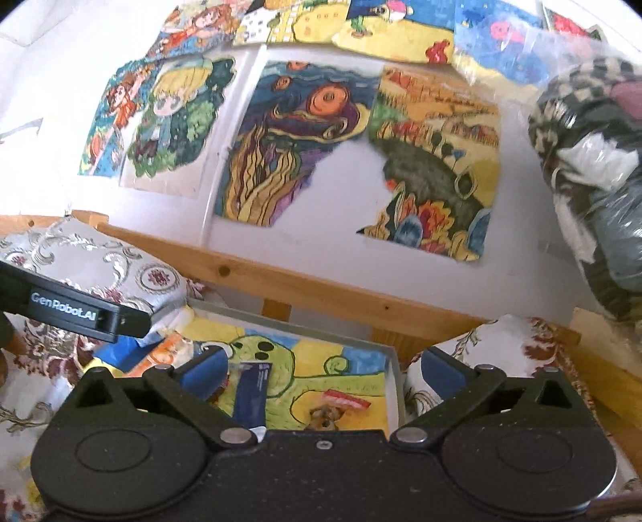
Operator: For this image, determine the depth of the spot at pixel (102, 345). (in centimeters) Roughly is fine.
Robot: Around 29 centimeters
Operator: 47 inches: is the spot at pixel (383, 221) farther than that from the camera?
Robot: No
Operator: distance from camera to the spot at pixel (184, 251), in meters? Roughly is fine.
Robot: Around 0.52 meters
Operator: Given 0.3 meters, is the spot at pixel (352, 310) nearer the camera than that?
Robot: No
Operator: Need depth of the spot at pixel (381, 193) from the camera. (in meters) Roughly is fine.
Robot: Around 0.53 meters
